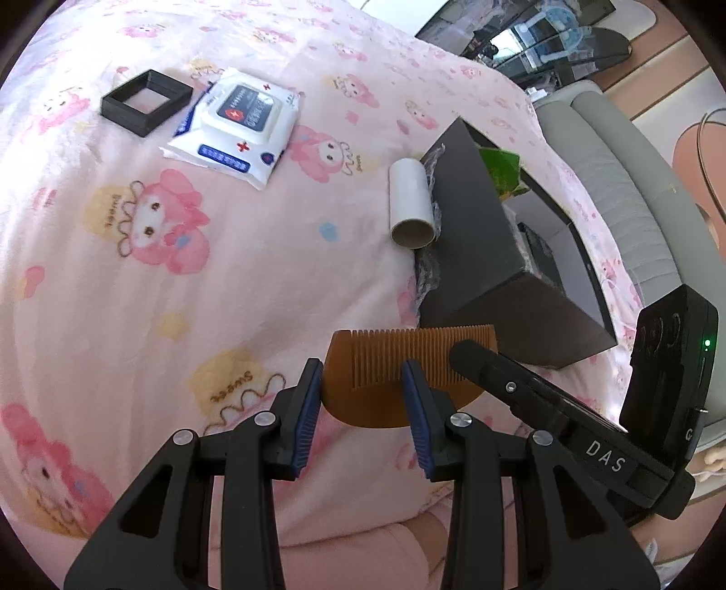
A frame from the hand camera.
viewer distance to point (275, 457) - 0.066 m.
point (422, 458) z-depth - 0.072 m.
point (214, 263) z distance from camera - 0.154 m.
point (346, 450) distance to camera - 0.153 m.
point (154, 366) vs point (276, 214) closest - Point (154, 366).
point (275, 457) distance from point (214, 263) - 0.128 m.
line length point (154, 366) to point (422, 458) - 0.135 m.
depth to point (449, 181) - 0.252 m.
